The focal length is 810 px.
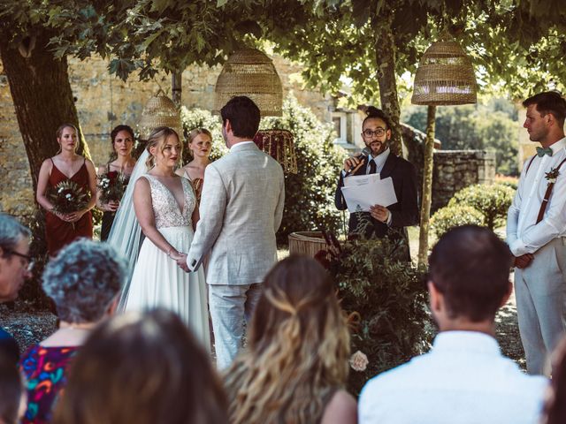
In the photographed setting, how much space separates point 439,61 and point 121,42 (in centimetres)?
254

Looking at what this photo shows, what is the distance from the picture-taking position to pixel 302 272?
2.33 metres

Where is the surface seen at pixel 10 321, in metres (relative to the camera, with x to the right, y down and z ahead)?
(-2.94, 1.18, 8.70)

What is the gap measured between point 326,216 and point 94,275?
39.7ft

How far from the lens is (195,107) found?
1659 centimetres

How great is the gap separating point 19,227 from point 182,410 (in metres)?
1.98

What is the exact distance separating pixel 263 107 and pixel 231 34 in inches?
28.4

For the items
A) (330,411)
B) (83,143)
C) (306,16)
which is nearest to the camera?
(330,411)

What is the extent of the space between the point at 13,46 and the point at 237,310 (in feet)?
15.6

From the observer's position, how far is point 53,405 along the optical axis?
7.96 ft

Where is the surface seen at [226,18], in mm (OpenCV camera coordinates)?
(-466, -1611, 6711)

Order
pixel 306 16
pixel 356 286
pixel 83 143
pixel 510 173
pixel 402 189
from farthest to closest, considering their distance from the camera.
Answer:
pixel 510 173 > pixel 83 143 > pixel 306 16 > pixel 402 189 > pixel 356 286

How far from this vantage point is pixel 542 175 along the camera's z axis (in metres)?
5.28

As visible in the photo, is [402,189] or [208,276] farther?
[402,189]

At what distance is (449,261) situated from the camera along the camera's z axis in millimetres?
2354

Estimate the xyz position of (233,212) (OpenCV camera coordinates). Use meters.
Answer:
(-0.31, 0.00, 4.98)

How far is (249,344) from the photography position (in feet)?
7.89

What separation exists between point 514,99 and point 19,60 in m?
7.13

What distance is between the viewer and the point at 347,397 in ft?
7.66

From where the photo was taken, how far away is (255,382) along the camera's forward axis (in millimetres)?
2287

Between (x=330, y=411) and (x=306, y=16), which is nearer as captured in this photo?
(x=330, y=411)

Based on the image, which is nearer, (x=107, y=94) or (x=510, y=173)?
(x=107, y=94)

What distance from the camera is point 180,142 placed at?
6145 millimetres
